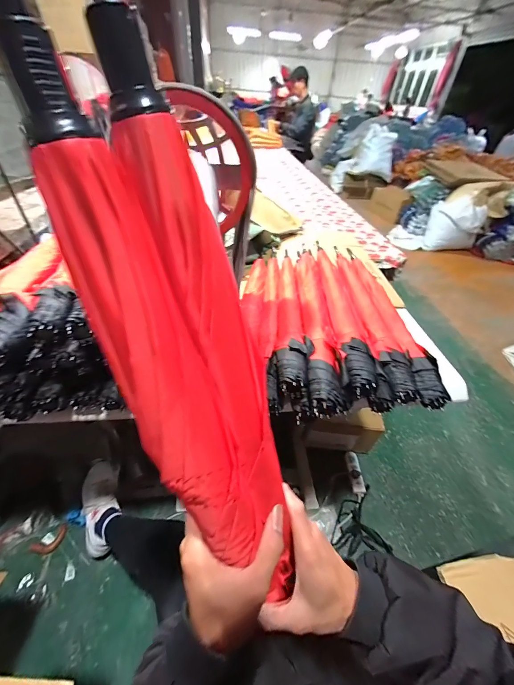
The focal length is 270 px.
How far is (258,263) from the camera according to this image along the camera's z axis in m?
0.865

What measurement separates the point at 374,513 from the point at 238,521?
1078 millimetres

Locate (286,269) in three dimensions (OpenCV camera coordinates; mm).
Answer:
(89, -224, 833)

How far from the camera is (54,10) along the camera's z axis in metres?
1.214

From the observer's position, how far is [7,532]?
900mm

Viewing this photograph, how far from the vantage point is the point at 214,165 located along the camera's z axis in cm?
54.3

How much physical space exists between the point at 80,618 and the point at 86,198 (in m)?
1.153

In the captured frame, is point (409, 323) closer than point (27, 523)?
Yes

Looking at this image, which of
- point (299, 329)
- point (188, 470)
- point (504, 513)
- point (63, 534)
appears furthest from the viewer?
point (504, 513)

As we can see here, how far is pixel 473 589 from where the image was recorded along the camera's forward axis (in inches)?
19.46

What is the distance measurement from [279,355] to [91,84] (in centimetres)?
181.1

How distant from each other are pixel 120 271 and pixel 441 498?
56.09 inches

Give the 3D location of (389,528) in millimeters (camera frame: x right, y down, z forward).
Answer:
(495, 693, 1017)

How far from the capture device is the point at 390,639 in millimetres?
275

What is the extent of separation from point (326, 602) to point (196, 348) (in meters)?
0.306

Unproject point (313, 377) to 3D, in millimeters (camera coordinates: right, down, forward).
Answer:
(101, 64, 490)

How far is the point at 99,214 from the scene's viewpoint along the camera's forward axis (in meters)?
0.119

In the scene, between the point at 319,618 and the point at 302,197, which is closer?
the point at 319,618

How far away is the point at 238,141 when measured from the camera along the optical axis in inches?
19.49

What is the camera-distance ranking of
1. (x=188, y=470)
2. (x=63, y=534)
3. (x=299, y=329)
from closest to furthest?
(x=188, y=470) → (x=299, y=329) → (x=63, y=534)

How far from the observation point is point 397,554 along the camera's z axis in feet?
3.140

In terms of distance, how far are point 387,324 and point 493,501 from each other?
1036mm

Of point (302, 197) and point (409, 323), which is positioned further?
point (302, 197)
